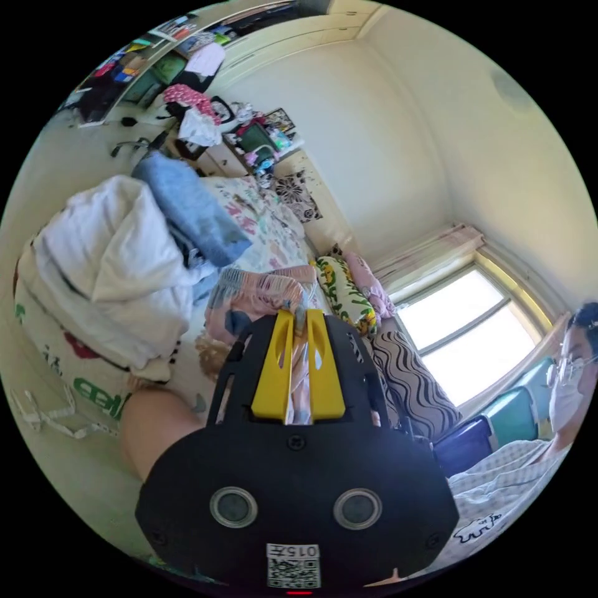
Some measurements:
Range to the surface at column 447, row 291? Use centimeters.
146.9
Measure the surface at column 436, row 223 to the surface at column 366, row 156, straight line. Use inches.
51.0
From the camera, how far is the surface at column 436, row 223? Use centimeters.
176.9
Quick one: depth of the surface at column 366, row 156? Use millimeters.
1335
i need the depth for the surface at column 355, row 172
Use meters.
1.454
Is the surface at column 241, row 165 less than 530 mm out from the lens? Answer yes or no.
No.
